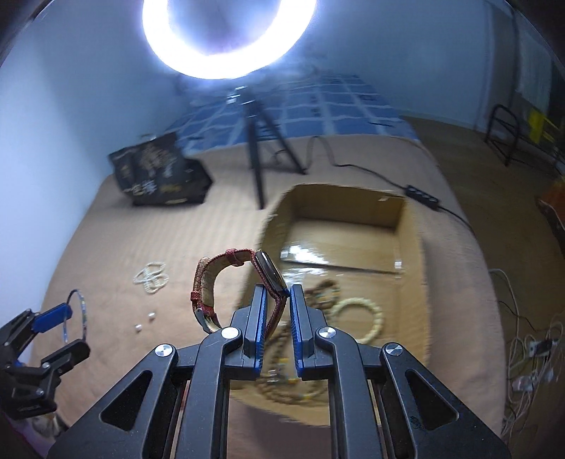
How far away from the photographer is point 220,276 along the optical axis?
0.970 ft

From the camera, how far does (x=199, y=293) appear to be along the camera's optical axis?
0.12 metres

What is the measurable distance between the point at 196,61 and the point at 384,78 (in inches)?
58.53

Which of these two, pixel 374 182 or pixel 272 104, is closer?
pixel 374 182

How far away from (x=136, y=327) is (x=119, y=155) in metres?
0.36

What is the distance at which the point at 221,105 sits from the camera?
893 millimetres

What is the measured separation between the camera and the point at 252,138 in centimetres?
32.1

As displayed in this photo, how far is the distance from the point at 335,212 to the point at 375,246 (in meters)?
0.07

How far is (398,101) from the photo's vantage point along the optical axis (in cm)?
121.1

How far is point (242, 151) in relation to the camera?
20.14 inches

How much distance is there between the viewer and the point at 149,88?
0.71 m

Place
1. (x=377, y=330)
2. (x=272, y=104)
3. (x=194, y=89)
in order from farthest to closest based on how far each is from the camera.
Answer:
(x=194, y=89) > (x=272, y=104) > (x=377, y=330)

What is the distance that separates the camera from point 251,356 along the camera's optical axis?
0.231ft

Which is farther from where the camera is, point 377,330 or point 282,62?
point 282,62

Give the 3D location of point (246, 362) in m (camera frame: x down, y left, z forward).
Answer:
(0.045, 0.011, 0.067)

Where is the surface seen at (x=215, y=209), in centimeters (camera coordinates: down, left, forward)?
(-4.6, 11.5, 39.0)

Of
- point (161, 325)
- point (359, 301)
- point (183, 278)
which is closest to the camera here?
point (359, 301)

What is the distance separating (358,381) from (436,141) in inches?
61.08

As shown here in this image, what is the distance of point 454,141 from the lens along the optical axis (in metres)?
1.03

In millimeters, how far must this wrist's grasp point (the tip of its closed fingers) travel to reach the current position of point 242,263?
30

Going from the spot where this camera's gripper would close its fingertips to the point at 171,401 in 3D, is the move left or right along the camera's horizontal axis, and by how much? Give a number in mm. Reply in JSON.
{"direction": "left", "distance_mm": 37}

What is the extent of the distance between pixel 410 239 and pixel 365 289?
0.08 meters

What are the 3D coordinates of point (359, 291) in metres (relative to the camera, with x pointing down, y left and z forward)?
(0.068, -0.098, 0.244)

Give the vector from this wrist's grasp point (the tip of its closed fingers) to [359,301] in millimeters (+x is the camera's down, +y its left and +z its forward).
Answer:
(42, -94, 105)

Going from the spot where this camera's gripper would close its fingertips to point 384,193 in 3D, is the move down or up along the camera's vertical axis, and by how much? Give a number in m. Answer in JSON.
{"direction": "up", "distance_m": 0.090}

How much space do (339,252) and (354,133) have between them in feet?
1.29

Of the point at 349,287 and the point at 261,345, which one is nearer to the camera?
the point at 261,345
